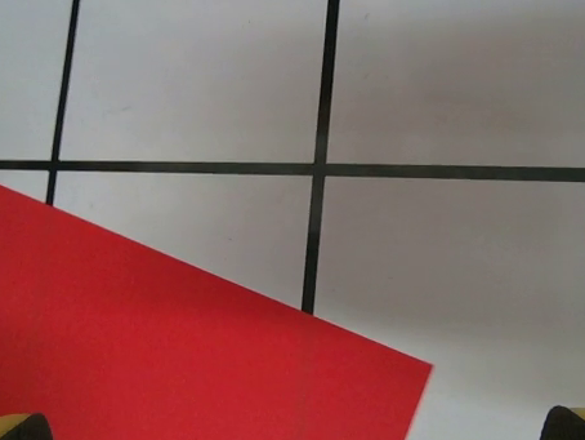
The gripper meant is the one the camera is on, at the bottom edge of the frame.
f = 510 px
the red paper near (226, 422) distance from fingertips	6.8 cm
